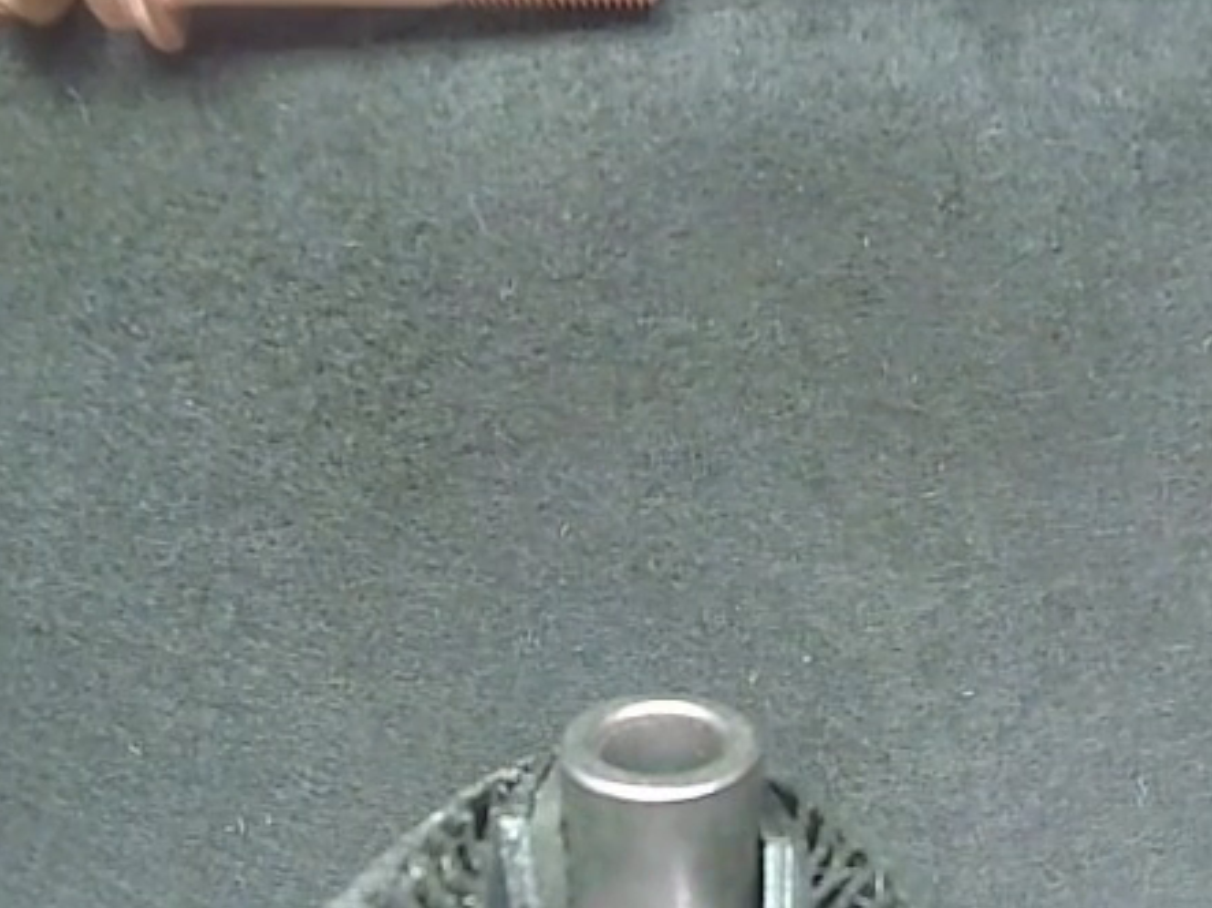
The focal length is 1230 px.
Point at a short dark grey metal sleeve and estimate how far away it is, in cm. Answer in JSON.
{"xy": [652, 901], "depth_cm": 11.8}
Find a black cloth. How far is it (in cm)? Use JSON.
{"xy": [1016, 384], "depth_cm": 18.5}
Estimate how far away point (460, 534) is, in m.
0.194
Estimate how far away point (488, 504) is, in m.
0.193
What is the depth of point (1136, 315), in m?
0.181
